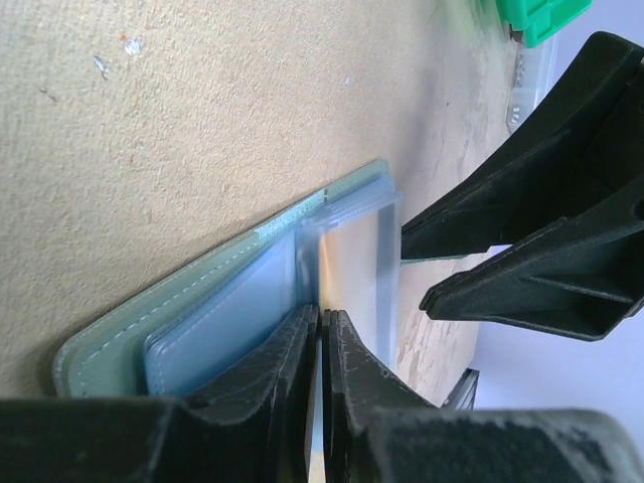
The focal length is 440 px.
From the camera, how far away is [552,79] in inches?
26.96

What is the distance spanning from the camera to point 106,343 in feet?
0.279

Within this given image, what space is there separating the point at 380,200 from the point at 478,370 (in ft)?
2.131

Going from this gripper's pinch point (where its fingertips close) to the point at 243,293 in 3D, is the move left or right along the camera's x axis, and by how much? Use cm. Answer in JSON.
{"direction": "left", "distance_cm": 2.0}

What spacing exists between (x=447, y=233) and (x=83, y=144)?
150 mm

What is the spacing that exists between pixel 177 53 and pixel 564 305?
0.172 meters

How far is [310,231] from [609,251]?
115 millimetres

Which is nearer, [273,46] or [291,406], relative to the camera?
[291,406]

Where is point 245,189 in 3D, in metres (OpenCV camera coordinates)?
(-0.021, -0.014, 0.120)

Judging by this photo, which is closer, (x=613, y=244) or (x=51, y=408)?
(x=51, y=408)

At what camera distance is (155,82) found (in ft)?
0.293

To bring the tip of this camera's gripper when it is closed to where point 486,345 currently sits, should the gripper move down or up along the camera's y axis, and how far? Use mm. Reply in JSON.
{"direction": "down", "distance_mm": 152}

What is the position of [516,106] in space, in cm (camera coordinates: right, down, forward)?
(27.3, -18.9, 59.5)

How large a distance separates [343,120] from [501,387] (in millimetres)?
692

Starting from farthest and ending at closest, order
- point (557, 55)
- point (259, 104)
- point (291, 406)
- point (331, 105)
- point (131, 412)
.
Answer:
point (557, 55), point (331, 105), point (259, 104), point (291, 406), point (131, 412)

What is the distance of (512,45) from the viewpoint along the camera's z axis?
1.767ft

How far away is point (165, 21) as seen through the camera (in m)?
0.089

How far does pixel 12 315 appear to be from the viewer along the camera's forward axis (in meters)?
0.072

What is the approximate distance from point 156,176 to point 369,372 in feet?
0.198

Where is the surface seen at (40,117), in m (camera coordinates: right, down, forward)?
(-0.045, -0.020, 0.072)

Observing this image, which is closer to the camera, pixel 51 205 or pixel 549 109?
pixel 51 205

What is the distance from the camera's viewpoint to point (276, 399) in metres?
0.075

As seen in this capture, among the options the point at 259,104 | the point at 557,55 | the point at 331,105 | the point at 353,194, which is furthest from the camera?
the point at 557,55

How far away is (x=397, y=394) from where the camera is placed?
0.075 m

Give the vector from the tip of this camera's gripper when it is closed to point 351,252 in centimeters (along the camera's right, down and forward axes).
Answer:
(1.2, -2.1, 1.7)

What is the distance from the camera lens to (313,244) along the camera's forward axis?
0.142m

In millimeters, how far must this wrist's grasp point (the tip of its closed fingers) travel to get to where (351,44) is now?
100
